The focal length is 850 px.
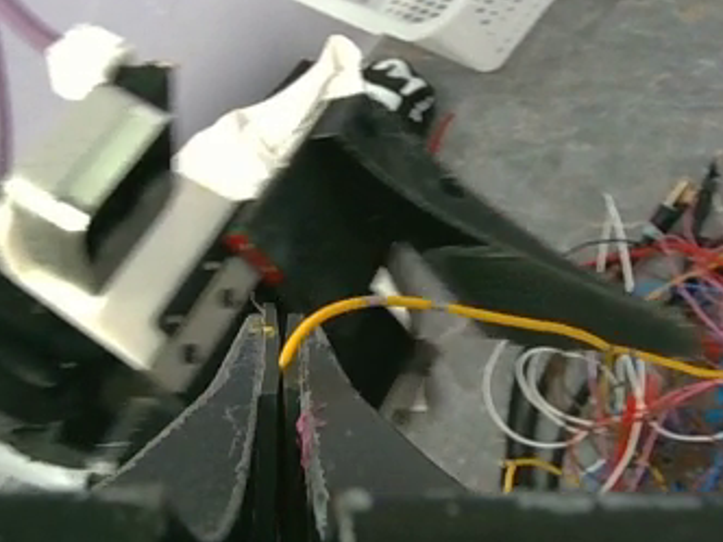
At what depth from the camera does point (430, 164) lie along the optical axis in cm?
26.6

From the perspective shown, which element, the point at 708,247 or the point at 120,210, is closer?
the point at 120,210

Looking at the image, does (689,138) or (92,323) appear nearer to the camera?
(92,323)

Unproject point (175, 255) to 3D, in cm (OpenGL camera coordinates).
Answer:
(-5.3, 0.4, -23.9)

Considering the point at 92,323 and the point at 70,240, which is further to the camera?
the point at 92,323

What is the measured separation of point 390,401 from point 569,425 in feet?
0.889

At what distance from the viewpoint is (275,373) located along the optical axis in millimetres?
114

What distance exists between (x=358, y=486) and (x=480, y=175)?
59.5 cm

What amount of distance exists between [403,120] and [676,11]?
8.44 inches

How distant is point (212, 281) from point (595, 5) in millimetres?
527

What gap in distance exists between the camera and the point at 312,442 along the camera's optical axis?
0.296 feet

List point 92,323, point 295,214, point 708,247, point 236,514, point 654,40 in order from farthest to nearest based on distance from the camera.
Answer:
point 654,40 → point 708,247 → point 295,214 → point 92,323 → point 236,514

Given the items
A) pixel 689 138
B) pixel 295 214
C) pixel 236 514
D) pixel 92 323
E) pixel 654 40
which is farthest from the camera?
pixel 654 40

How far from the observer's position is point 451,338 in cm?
60.9

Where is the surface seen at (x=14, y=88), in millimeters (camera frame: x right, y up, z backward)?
(-300, 158, -706)

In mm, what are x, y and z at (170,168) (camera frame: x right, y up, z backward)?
(-54, 29, -237)

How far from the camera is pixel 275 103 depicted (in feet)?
2.509

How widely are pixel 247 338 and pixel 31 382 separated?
0.605 ft

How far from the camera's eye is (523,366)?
56.5 cm

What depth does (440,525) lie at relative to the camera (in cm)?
3.4

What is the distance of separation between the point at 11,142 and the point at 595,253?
498mm

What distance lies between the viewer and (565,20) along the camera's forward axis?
0.680 meters

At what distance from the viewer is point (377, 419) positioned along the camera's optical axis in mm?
99
